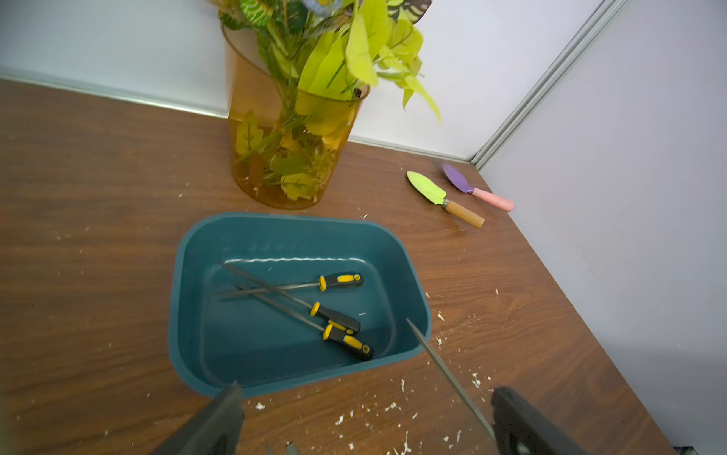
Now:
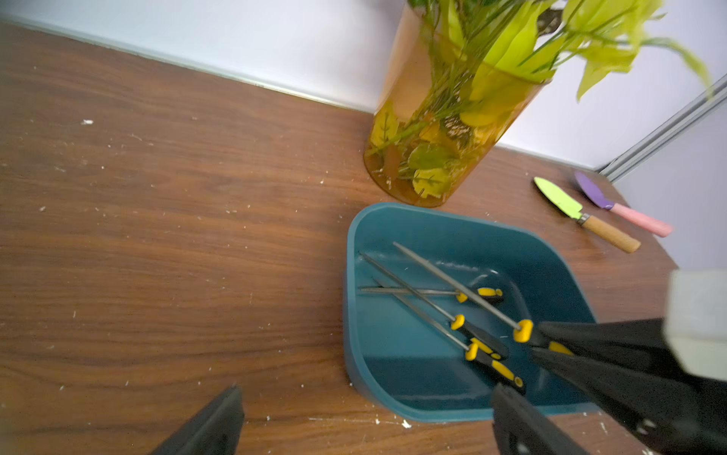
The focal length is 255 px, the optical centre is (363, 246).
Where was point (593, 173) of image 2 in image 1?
[465, 162]
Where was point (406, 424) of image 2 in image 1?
[259, 406]
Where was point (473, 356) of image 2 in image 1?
[327, 336]
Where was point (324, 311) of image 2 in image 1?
hidden
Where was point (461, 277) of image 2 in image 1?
[324, 268]
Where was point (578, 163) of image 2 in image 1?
[452, 155]
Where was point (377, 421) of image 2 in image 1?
hidden
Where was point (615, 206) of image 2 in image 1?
[474, 190]
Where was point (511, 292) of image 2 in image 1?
[371, 275]
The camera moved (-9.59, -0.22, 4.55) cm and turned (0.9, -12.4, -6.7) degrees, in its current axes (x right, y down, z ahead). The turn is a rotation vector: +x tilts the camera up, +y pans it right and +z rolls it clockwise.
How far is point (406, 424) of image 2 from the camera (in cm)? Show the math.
Match in image 1: (259, 406)
Lens distortion: small, but non-square pixels can throw off triangulation
Depth by eye ≈ 20.9 cm
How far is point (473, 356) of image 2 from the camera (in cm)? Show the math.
Match in image 1: (327, 336)
Lens distortion: small, but non-square pixels can throw off triangulation
Depth by eye ≈ 24.7 cm
